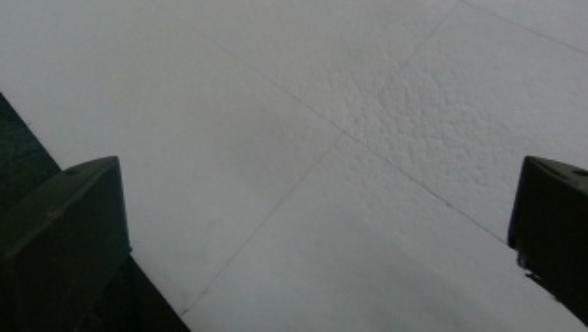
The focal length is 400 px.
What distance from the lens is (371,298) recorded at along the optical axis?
15.7 cm

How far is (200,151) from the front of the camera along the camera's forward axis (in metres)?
0.198

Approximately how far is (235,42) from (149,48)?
55 millimetres

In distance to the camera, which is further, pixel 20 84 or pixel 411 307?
pixel 20 84

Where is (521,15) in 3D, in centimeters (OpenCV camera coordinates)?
(10.9, -7.3, 18.9)

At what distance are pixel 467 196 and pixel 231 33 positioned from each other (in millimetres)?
150

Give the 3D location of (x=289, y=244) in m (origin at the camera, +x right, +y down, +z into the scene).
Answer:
(-0.002, 0.033, 0.172)

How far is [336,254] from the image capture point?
0.166 meters

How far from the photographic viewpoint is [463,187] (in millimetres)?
165

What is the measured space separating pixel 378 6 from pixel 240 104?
0.090 meters

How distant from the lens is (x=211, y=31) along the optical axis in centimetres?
22.6

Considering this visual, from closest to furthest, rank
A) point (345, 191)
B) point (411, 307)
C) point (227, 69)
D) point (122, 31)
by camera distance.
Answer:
point (411, 307)
point (345, 191)
point (227, 69)
point (122, 31)

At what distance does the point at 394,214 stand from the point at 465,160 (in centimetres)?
3.8

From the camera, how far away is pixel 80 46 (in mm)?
245

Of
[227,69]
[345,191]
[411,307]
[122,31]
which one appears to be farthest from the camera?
[122,31]

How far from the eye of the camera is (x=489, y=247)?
0.156 meters

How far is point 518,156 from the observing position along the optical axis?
0.543 ft

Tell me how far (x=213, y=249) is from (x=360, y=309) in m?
0.068

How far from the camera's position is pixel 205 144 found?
19.8cm

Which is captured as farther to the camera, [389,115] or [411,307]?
[389,115]

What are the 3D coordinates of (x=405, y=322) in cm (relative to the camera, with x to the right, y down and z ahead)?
(4.2, 5.8, 15.2)

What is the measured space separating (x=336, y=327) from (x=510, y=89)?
0.127 metres

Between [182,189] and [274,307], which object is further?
[182,189]
